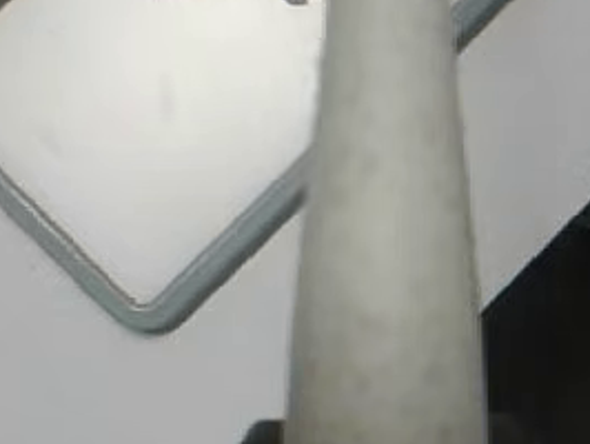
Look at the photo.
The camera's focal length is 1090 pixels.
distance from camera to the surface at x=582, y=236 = 0.321 m
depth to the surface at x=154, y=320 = 0.321 m
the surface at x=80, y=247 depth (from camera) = 0.324 m
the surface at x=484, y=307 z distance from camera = 0.325 m
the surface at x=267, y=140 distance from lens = 0.323 m
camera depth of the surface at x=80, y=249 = 0.324 m
